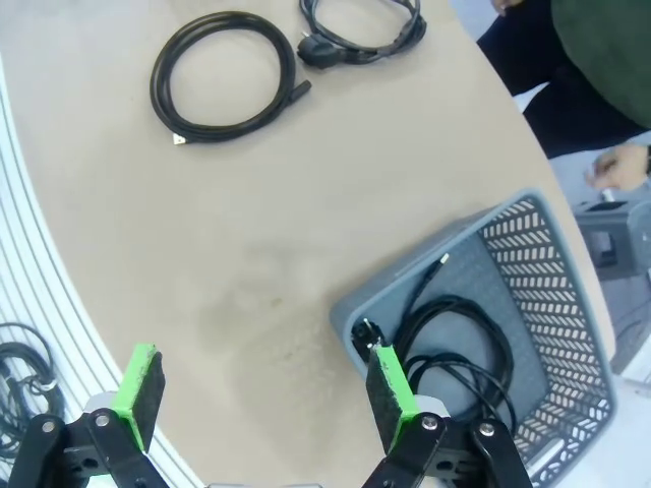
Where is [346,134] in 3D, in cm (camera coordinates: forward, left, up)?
(39.9, -2.3, 13.3)

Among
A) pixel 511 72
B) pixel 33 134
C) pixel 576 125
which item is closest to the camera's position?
pixel 33 134

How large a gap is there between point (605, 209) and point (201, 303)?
4.934ft

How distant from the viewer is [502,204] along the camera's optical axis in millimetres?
286

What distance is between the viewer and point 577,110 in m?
0.581

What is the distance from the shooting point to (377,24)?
418mm

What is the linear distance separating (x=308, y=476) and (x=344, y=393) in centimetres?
11.0

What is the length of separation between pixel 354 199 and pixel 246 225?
118 mm

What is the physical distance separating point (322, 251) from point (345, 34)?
275 millimetres

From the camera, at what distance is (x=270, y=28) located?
37.6cm

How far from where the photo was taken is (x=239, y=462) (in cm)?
35.9

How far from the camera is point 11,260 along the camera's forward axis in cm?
45.0

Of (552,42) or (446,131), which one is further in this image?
(552,42)

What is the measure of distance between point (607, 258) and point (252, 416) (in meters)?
1.785

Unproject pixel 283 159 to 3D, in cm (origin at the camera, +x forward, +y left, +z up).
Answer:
(38.5, 4.5, 10.1)

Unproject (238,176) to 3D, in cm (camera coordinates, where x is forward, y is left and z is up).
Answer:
(37.6, 9.1, 8.1)

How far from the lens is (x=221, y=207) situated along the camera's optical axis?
1.217ft

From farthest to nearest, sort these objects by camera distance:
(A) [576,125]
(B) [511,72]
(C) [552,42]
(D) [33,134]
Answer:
(B) [511,72]
(A) [576,125]
(C) [552,42]
(D) [33,134]

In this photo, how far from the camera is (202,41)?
0.375 meters

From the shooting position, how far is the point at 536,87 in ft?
2.363

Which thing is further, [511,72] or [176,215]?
[511,72]

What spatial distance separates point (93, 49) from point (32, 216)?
279 mm

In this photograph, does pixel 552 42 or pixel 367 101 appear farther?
pixel 552 42
